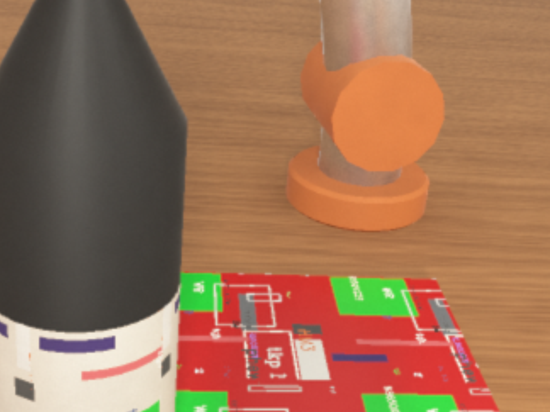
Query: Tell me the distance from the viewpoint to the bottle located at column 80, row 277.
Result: 35.3cm
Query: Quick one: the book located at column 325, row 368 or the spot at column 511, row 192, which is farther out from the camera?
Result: the spot at column 511, row 192
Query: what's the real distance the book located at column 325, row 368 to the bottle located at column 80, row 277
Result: 25.2cm
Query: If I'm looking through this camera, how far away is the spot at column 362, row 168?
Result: 80.9cm
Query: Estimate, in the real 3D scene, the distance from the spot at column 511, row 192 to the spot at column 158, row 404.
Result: 60.4cm
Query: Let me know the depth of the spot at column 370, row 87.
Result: 75.5cm
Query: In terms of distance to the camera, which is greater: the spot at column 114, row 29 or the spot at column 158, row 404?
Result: the spot at column 158, row 404
